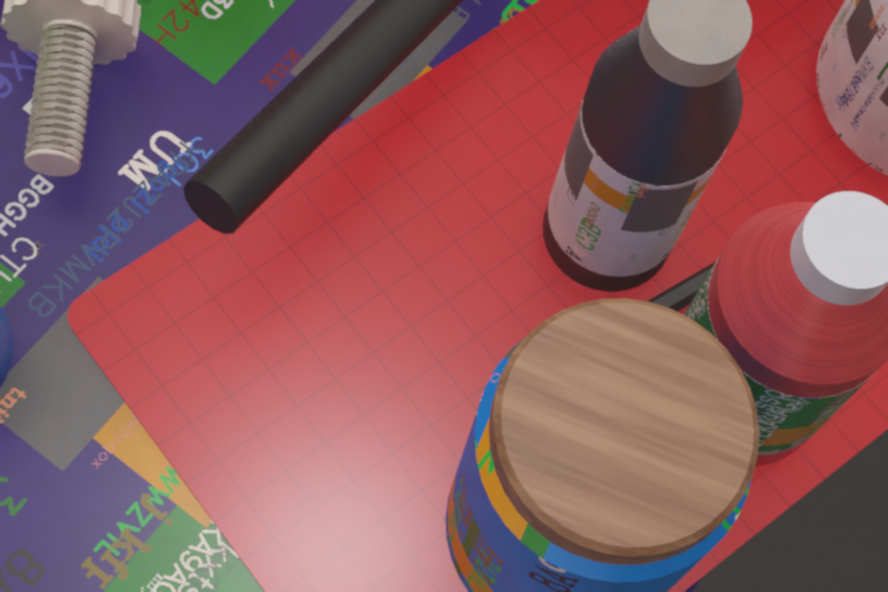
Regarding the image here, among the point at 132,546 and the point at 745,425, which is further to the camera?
the point at 132,546

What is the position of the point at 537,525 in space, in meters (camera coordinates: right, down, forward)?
(0.025, 0.062, 0.456)

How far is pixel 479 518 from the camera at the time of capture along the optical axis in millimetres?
493

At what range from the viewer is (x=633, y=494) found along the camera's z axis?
0.453m

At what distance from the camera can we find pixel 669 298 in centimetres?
60.1

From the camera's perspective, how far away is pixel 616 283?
0.602 meters

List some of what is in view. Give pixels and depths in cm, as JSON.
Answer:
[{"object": "bottle", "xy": [801, 311], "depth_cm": 49.2}, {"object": "jar", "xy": [602, 455], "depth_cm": 45.6}]

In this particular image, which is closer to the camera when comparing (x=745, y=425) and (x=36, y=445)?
(x=745, y=425)

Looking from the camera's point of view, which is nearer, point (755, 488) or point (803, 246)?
point (803, 246)

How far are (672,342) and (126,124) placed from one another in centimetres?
24.6

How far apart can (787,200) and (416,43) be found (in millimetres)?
153

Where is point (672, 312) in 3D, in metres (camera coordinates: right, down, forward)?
(0.064, 0.005, 0.474)

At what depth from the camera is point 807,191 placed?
2.069 ft

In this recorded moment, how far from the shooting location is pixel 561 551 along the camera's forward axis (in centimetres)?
46.3

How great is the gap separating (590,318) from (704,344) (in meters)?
0.032

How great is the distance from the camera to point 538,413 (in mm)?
459

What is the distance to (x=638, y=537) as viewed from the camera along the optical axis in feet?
1.472

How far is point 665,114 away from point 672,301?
0.119 metres
